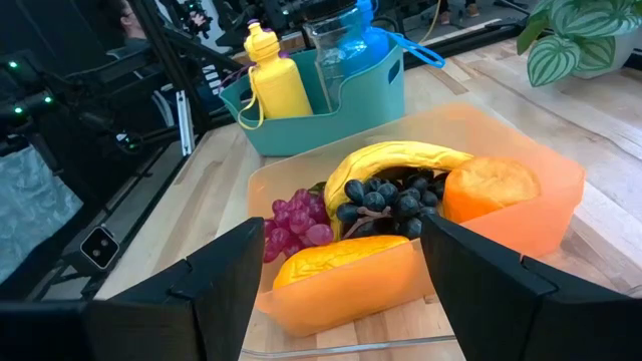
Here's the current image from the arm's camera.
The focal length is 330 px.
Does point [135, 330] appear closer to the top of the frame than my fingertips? no
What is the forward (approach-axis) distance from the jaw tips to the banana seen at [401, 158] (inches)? 8 inches
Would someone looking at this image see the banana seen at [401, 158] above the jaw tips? yes
